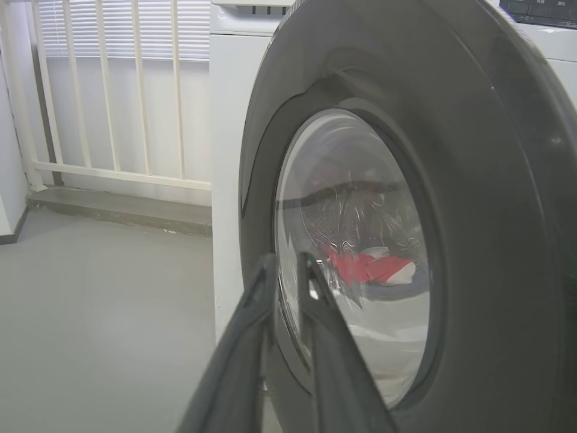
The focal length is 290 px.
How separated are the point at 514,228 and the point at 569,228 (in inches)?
0.60

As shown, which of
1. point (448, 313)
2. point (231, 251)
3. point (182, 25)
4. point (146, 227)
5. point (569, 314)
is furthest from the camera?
point (146, 227)

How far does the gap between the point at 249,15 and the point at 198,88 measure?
95.2cm

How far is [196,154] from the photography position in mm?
1405

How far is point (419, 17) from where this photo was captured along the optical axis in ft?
0.417

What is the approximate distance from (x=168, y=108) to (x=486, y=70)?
1.466 metres

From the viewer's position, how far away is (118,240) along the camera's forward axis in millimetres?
1403

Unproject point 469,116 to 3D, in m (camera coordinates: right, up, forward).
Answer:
(0.069, 0.038, 0.110)

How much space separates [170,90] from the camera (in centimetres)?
132.7

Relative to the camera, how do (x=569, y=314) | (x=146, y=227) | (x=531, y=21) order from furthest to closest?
(x=146, y=227) → (x=531, y=21) → (x=569, y=314)

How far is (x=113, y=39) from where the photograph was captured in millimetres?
1286

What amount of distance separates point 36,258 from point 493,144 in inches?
62.97

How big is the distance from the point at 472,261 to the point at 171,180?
4.993 ft

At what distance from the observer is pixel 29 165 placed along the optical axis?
158.0cm

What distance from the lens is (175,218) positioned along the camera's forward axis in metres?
1.432

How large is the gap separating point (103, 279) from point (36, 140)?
100.7 cm

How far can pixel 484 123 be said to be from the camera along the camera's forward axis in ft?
0.343

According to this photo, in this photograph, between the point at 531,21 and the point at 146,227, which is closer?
the point at 531,21

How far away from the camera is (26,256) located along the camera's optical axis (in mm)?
1229

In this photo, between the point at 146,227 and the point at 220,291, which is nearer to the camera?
the point at 220,291

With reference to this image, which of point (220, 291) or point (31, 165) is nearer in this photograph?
point (220, 291)

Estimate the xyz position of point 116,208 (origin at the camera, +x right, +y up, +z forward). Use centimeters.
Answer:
(-87.4, 3.6, 150.2)

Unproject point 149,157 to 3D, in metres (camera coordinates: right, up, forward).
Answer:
(-0.683, 0.287, 1.473)
